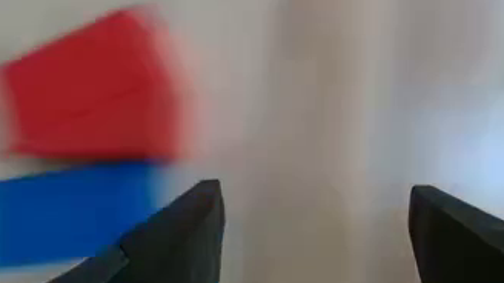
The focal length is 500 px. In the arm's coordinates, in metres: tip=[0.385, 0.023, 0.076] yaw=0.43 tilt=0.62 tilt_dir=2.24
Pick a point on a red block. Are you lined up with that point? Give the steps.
Red block: pixel (91, 99)
Where the gripper would land if lowered vertically: (340, 218)
Offset right in the picture ~ -0.085 m
Offset up in the picture ~ 0.041 m
Picture right, in the arm's axes = (cos(yaw), sin(yaw)) = (cos(0.43), sin(0.43)) = (0.909, 0.417)
Picture up, in the arm's axes = (-sin(yaw), cos(yaw)) = (-0.417, 0.909)
Move = offset right * picture right + offset up * picture up = -0.085 * (0.909, 0.417) + 0.041 * (-0.417, 0.909) = (-0.094, 0.002) m
New position = tip + move = (0.385, 0.023) + (-0.094, 0.002) = (0.291, 0.025) m
Distance to move = sqrt((-0.094)**2 + 0.002**2) = 0.094 m
Lined up (within 0.02 m)? 0.094 >= 0.02, so no
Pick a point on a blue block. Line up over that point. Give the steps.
Blue block: pixel (57, 214)
Where the gripper would land if lowered vertically: (340, 218)
Offset right in the picture ~ -0.103 m
Offset up in the picture ~ 0.001 m
Picture right, in the arm's axes = (cos(yaw), sin(yaw)) = (cos(0.43), sin(0.43)) = (0.909, 0.417)
Picture up, in the arm's axes = (-sin(yaw), cos(yaw)) = (-0.417, 0.909)
Move = offset right * picture right + offset up * picture up = -0.103 * (0.909, 0.417) + 0.001 * (-0.417, 0.909) = (-0.094, -0.042) m
New position = tip + move = (0.385, 0.023) + (-0.094, -0.042) = (0.291, -0.019) m
Distance to move = sqrt((-0.094)**2 + (-0.042)**2) = 0.103 m
Lined up already (within 0.02 m)? 0.103 >= 0.02, so no
